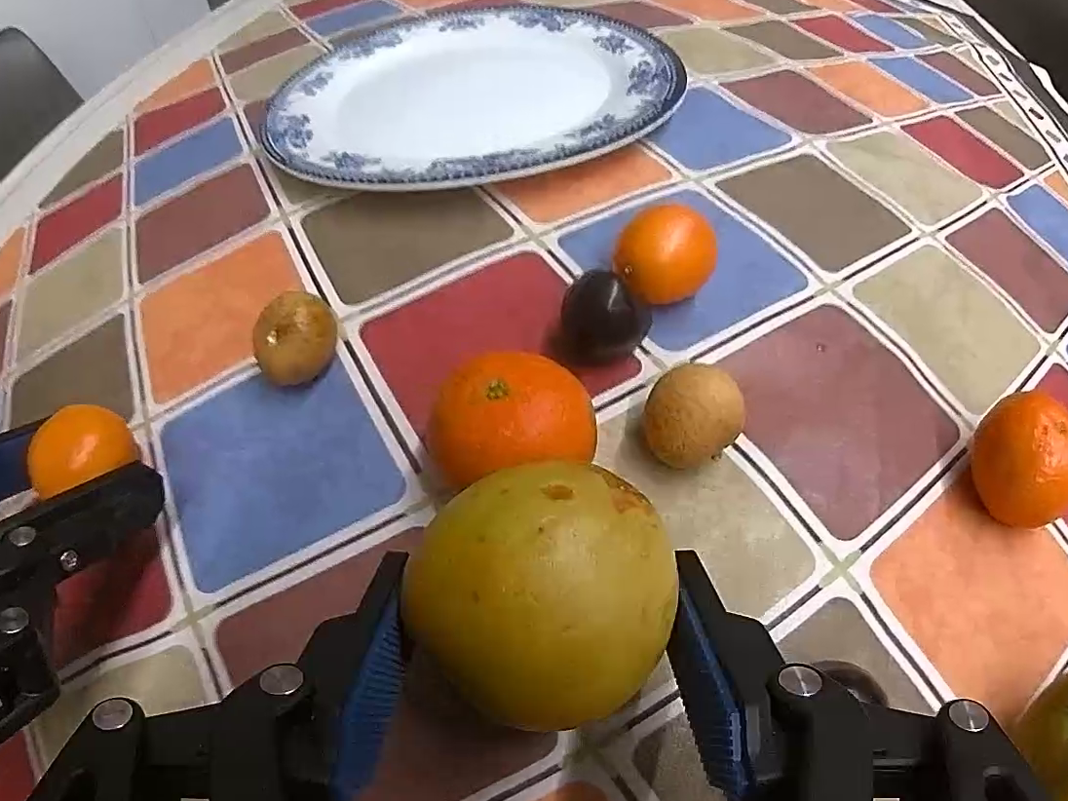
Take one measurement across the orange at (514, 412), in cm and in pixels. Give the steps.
True size ~ 3.9 cm
Endpoints: (428, 430), (589, 397)
Size in pixels = sqrt((589 - 428)**2 + (430 - 397)**2) = 164 px
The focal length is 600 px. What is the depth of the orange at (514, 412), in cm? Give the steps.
Distance = focal length * true size / size in pixels = 600 * 3.9 / 164 = 14.3 cm
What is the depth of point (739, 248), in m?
0.207
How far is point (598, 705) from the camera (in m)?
0.090
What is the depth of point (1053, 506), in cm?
12.2
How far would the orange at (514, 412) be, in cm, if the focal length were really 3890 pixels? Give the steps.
Distance = focal length * true size / size in pixels = 3890 * 3.9 / 164 = 92.5 cm
